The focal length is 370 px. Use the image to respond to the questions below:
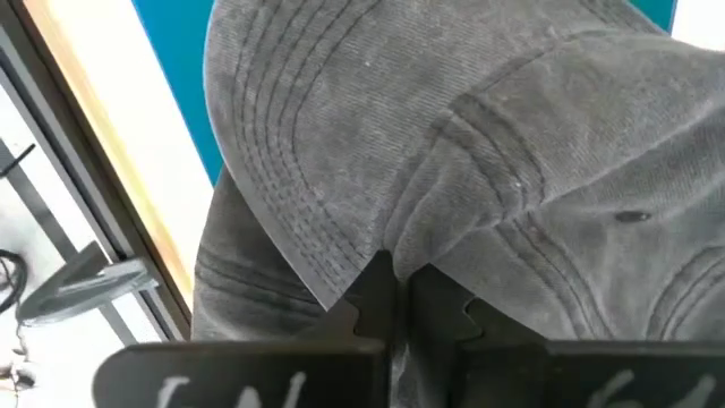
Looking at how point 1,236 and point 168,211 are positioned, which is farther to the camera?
point 1,236

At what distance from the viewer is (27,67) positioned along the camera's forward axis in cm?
19.2

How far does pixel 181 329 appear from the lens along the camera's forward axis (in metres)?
0.29

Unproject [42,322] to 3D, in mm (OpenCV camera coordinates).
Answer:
(-217, 77, 244)

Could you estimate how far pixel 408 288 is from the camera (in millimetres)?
90

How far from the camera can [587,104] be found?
92mm

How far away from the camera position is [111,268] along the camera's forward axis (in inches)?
9.79

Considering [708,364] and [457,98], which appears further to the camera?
[457,98]

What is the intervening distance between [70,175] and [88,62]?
0.225ft

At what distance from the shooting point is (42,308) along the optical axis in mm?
247

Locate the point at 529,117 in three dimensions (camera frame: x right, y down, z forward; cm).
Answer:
(4.2, -2.3, 9.2)

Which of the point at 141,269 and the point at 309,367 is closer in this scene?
the point at 309,367

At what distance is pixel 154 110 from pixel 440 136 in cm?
19.1

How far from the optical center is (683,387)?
3.6 centimetres

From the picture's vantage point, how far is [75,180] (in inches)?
8.79

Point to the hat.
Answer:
(453, 149)

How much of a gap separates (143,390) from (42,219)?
1.63m

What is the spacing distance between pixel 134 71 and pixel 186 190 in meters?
0.08

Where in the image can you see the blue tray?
(171, 68)
